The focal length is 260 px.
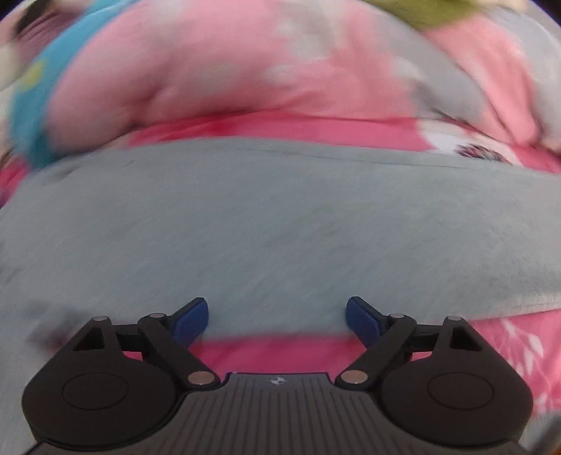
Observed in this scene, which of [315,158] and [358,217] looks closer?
[358,217]

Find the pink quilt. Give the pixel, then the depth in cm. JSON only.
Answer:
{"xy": [245, 63], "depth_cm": 25.5}

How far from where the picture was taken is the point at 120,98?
10.62 inches

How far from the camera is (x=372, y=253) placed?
15.0cm

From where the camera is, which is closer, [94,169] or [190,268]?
[190,268]

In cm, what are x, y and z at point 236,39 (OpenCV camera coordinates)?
(-4.6, -22.7, 23.0)

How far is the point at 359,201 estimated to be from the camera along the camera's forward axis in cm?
18.4

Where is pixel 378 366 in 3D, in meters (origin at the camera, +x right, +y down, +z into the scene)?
(0.027, 0.034, 0.062)

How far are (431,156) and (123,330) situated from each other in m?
0.29

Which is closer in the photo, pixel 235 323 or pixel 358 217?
pixel 235 323

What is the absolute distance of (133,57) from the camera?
23.6 centimetres

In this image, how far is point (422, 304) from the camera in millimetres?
125

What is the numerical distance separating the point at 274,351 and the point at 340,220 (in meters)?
0.10

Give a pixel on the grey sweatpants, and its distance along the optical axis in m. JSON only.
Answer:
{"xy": [280, 217], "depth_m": 0.173}

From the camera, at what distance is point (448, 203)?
0.18m

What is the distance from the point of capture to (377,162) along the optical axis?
21.9 cm

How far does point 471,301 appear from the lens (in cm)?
12.3

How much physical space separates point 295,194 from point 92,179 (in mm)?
206
